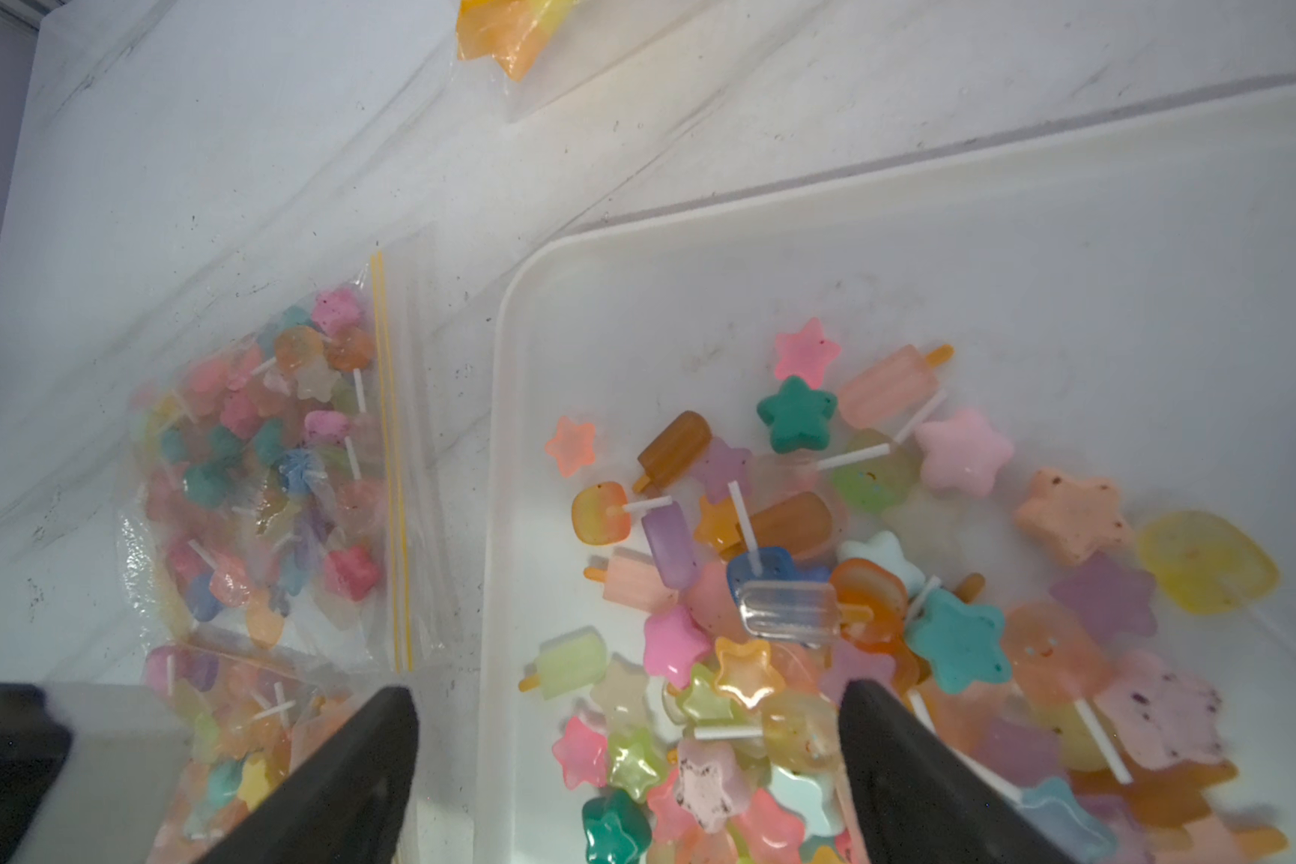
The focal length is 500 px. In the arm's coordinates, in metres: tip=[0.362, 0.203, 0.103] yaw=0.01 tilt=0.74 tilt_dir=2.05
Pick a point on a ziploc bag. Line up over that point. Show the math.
Ziploc bag: at (278, 539)
Going straight down, the gripper lands at: (711, 634)
Error right in the picture ≈ -0.209 m
Error up in the picture ≈ 0.025 m
Picture right, in the arm's axes = (cos(yaw), sin(yaw)) = (cos(0.01), sin(0.01)) = (1.000, 0.010)
Picture up, in the arm's axes = (-sin(yaw), cos(yaw)) = (-0.010, 1.000)
Move = error right * picture right + error up * picture up = -0.209 * (1.000, 0.010) + 0.025 * (-0.010, 1.000) = (-0.209, 0.023) m
Goal = tip + move = (0.362, 0.203) + (-0.209, 0.023) = (0.153, 0.226) m
Length of the move = sqrt((-0.209)^2 + 0.023^2) = 0.210 m
Lined up before the move (within 0.02 m)? 0.210 >= 0.02, so no
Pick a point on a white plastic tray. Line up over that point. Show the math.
White plastic tray: at (1122, 264)
Going straight down, the gripper lands at: (711, 634)
Error right in the picture ≈ 0.119 m
Error up in the picture ≈ 0.102 m
Picture right, in the arm's axes = (cos(yaw), sin(yaw)) = (cos(0.01), sin(0.01)) = (1.000, 0.010)
Picture up, in the arm's axes = (-sin(yaw), cos(yaw)) = (-0.010, 1.000)
Move = error right * picture right + error up * picture up = 0.119 * (1.000, 0.010) + 0.102 * (-0.010, 1.000) = (0.118, 0.103) m
Goal = tip + move = (0.362, 0.203) + (0.118, 0.103) = (0.480, 0.306) m
Length of the move = sqrt(0.118^2 + 0.103^2) = 0.157 m
Lined up before the move (within 0.02 m)? 0.157 >= 0.02, so no
